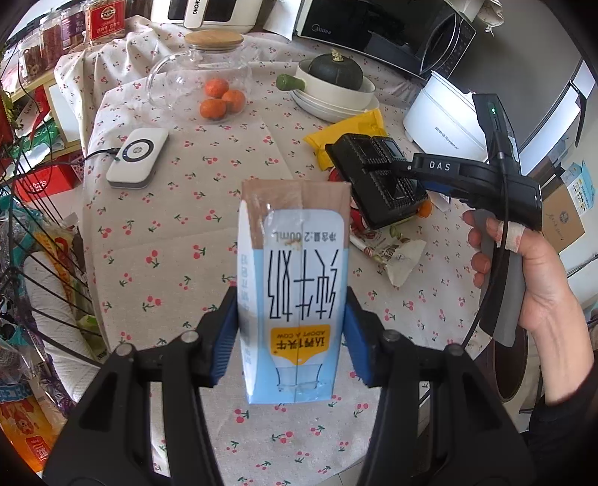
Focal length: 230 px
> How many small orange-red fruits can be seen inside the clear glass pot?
Three
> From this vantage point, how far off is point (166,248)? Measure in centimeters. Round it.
19
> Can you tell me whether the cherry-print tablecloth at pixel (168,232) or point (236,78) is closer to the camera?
cherry-print tablecloth at pixel (168,232)
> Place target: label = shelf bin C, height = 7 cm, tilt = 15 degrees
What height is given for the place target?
7 cm
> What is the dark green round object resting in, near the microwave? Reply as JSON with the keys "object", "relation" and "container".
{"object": "dark green round object", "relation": "in", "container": "pale bowl"}
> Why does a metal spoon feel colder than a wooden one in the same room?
Metal conducts heat away from your hand faster than wood does.
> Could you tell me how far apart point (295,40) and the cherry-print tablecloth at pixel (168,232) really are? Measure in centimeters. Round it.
43
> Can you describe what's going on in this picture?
A black gripper holds a blue, white and brown carton over a table with a patterned cover, while a person's hand on the right holds another black device.
